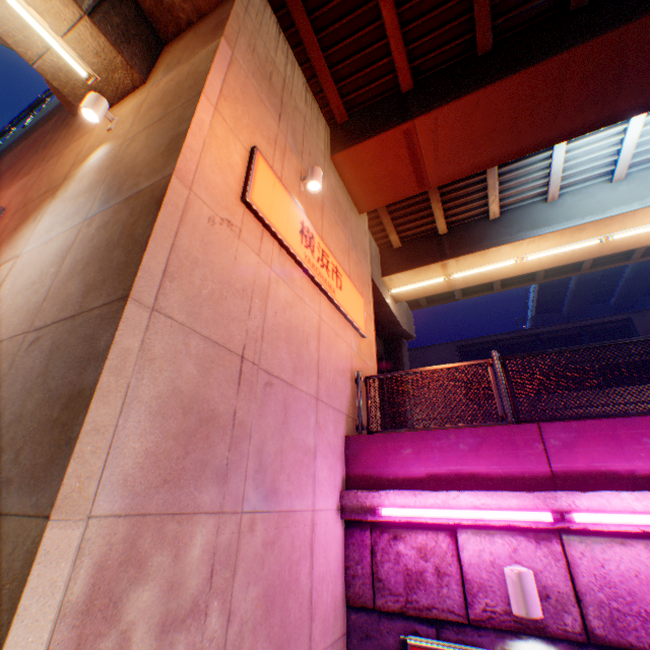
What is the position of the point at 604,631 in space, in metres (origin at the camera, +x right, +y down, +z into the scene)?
(2.99, 3.27, 3.47)

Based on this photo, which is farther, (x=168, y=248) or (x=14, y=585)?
(x=168, y=248)

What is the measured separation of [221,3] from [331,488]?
8332 millimetres

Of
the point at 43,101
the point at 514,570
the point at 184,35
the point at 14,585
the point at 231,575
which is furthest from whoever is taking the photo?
the point at 43,101

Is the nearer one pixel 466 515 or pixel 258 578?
pixel 258 578

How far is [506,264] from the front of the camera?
11.8 m

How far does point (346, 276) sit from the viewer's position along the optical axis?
7367mm

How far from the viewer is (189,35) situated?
580 cm

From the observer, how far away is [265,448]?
372cm

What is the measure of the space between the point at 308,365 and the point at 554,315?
175ft

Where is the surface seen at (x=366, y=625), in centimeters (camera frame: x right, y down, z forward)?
(56, 409, 443)

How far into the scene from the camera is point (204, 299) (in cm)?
332

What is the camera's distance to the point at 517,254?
1146cm

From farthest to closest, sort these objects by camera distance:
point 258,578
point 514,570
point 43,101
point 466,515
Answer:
point 43,101 > point 466,515 > point 514,570 > point 258,578

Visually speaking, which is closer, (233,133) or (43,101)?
(233,133)

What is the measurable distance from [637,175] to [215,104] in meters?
12.6

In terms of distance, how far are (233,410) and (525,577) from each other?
3.74m

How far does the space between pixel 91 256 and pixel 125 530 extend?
2582mm

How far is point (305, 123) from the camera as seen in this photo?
719cm

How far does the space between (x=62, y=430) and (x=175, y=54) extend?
254 inches

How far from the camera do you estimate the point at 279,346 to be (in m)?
4.42

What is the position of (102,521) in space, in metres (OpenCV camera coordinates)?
(-1.44, 1.27, 2.10)

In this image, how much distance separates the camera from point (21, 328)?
3.32 m
